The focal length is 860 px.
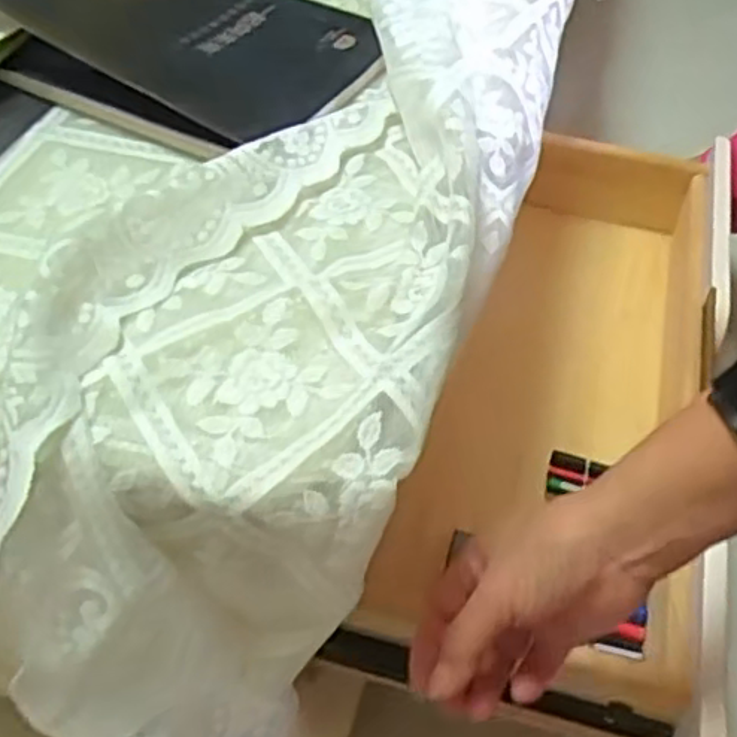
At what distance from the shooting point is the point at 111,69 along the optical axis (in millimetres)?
478

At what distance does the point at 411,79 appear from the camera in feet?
1.560

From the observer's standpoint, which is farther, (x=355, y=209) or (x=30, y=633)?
(x=355, y=209)

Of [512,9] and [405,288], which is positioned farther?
[512,9]

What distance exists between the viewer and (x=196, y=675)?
0.410 m

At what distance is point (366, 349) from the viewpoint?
388mm

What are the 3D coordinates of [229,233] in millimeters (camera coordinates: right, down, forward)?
(-69, -67, 430)

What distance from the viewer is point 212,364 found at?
38.1cm

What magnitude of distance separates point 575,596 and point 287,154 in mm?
262

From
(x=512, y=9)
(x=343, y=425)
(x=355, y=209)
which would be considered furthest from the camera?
(x=512, y=9)

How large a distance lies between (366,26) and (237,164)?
192 millimetres

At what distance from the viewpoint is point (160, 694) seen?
40.5cm

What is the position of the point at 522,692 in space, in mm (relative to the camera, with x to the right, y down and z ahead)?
(76, 157, 434)

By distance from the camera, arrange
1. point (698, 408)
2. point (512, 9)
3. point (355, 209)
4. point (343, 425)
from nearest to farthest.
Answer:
point (343, 425), point (698, 408), point (355, 209), point (512, 9)

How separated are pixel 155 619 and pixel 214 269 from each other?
15.7cm

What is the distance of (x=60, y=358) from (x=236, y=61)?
0.799ft

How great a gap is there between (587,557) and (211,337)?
0.193 meters

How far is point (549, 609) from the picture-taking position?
0.398 meters

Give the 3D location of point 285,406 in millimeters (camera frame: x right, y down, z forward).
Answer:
(-34, 15, 371)

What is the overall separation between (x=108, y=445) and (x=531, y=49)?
39.0cm

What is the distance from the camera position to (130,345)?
1.279ft

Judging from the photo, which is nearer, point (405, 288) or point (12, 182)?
point (405, 288)

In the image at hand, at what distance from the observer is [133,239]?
1.327 ft
